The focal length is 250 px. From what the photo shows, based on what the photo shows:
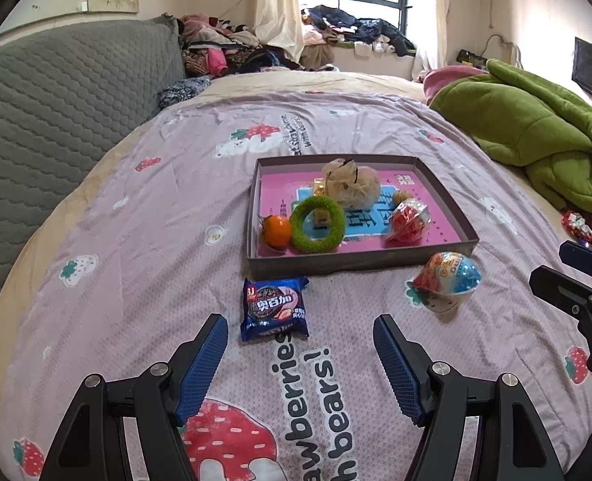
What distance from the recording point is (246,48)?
1462mm

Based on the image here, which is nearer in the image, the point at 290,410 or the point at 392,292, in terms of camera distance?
the point at 290,410

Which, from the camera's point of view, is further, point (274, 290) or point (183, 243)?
point (183, 243)

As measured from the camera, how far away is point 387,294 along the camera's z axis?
0.835ft

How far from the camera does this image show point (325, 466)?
0.135 meters

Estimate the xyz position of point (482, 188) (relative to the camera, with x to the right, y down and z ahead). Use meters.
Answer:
(0.377, -0.111, 0.406)

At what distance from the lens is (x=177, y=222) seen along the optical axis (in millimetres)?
343

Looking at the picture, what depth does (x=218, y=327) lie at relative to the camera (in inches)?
4.03

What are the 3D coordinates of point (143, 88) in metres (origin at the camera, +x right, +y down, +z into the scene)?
(-0.693, -0.695, 0.841)

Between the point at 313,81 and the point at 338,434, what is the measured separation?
1.321 meters

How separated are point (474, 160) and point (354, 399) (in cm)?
60.1

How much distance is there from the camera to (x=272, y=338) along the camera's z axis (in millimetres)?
232

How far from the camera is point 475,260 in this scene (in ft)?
0.933

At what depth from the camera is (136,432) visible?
145 mm

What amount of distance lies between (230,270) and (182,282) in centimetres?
5.9

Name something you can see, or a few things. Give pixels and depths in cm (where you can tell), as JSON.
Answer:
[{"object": "green fuzzy ring", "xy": [317, 225]}, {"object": "beige pouch", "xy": [352, 184], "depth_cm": 31.4}, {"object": "shallow box", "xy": [348, 262], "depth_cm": 27.5}, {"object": "lilac bedsheet", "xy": [143, 233], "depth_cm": 32.8}, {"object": "red-wrapped egg toy", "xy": [408, 221], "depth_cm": 27.8}, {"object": "blue-and-orange egg toy", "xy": [448, 279], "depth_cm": 21.4}]

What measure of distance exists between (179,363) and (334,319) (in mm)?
188
